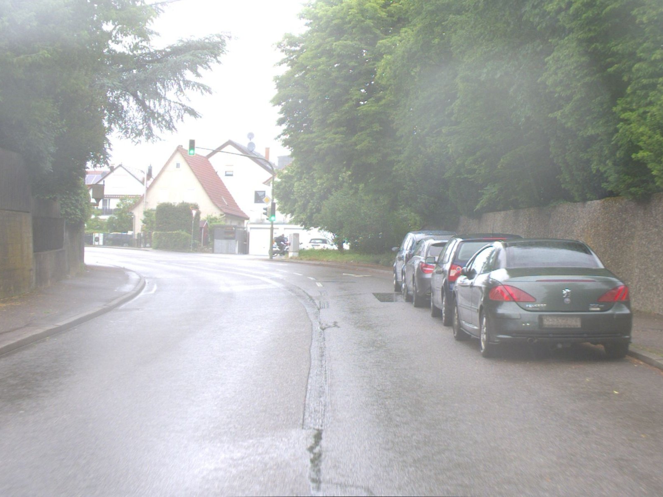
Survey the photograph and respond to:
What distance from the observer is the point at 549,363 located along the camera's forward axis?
16.3 m

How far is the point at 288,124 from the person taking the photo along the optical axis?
66.5 meters

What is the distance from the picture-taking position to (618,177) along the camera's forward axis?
31237 millimetres

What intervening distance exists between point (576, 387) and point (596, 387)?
21 centimetres

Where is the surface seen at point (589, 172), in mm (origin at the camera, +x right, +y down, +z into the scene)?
(5756, -1675, 31674)

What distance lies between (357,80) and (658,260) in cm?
3682

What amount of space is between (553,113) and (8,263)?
12.6 metres

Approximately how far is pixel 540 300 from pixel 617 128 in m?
10.2

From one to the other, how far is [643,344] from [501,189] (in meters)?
25.0

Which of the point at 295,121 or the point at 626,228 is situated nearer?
the point at 626,228

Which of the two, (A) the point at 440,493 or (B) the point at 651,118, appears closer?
(A) the point at 440,493

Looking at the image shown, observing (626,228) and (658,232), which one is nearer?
(658,232)

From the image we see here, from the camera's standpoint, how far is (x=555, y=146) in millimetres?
35934

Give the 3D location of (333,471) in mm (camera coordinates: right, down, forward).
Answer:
(11, 1418, 9081)

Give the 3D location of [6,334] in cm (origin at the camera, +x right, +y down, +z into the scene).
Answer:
(-438, 114, 1914)

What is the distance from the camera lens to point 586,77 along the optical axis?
26.6 m

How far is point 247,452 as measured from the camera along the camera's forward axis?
983cm

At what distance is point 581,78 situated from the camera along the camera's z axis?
26654 mm

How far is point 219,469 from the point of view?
9.13 m

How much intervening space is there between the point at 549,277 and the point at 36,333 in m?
7.16

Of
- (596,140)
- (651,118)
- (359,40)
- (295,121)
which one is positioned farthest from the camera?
(295,121)

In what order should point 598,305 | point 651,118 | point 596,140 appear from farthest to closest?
point 596,140 > point 651,118 > point 598,305

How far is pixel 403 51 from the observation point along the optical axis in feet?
198
